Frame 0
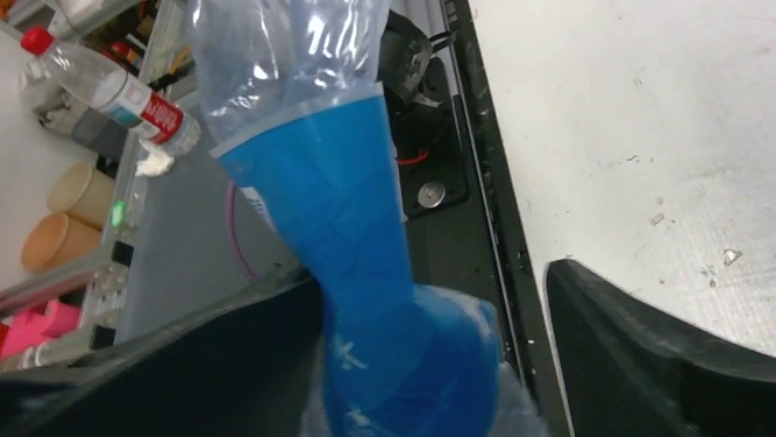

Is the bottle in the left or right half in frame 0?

left

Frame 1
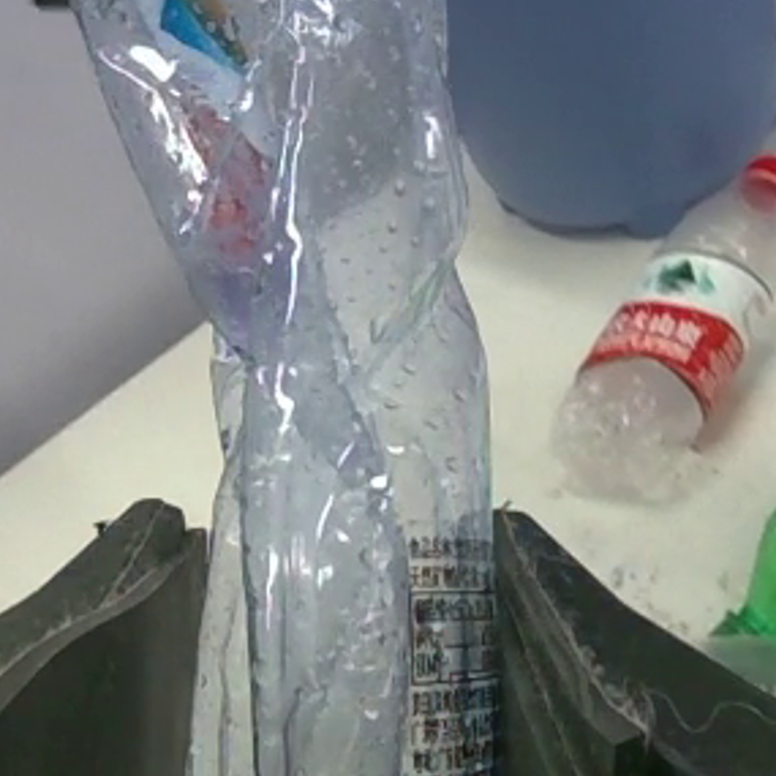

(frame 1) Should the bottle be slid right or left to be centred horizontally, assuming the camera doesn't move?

left

